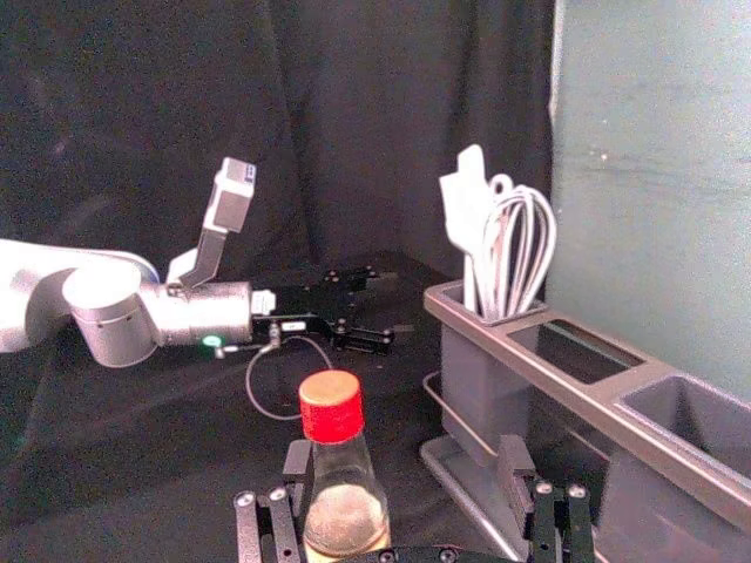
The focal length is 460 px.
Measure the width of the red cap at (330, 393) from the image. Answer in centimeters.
approx. 2.8 centimeters

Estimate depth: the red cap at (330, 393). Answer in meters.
approx. 0.213 meters

